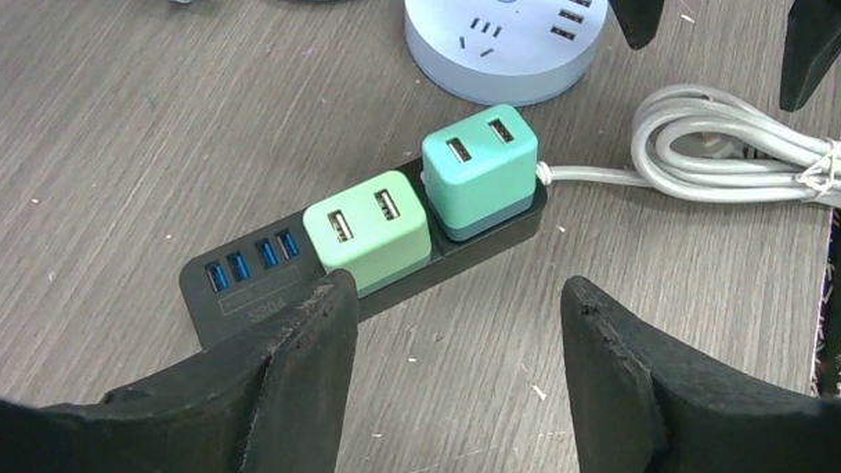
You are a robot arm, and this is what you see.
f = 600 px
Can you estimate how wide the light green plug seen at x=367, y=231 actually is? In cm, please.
Roughly 3.9 cm.
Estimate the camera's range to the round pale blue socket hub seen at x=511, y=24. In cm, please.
Roughly 30.6 cm.
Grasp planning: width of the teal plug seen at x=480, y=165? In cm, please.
Roughly 4.5 cm.
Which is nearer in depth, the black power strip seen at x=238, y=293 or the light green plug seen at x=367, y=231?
The light green plug.
